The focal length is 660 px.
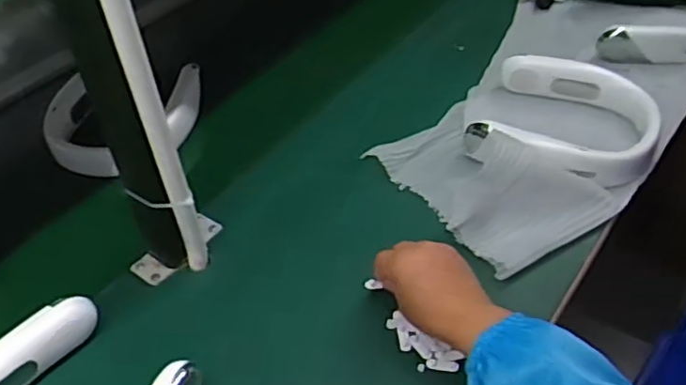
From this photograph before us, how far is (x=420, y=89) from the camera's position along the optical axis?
0.892 meters

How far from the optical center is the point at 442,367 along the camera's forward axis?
594 mm

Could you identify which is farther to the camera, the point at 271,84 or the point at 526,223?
the point at 271,84

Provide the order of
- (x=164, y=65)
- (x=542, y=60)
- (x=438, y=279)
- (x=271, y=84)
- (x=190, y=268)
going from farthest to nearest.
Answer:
(x=164, y=65), (x=271, y=84), (x=542, y=60), (x=190, y=268), (x=438, y=279)

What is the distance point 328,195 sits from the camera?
0.773 meters

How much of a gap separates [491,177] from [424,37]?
1.210 feet

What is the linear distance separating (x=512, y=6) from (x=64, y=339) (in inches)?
30.84

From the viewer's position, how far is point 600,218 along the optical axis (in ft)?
2.255

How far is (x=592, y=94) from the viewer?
31.35 inches

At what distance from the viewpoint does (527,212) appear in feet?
2.224

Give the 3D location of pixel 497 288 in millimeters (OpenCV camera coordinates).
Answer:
(154, 96, 656)

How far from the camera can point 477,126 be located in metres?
0.752

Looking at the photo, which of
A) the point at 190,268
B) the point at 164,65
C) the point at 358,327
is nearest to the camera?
the point at 358,327

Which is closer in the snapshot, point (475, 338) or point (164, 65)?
point (475, 338)

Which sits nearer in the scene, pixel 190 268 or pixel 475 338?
pixel 475 338

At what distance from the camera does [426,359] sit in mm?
604

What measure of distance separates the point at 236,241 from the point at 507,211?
301 millimetres

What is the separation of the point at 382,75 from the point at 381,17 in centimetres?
14.8

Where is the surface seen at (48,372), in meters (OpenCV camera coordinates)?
(-0.279, 0.171, 0.622)

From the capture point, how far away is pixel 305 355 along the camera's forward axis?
24.89 inches

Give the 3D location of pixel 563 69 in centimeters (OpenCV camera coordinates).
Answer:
(27.1, -15.1, 81.3)

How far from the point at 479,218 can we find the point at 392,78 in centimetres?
30.2

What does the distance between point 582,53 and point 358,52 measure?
311 millimetres
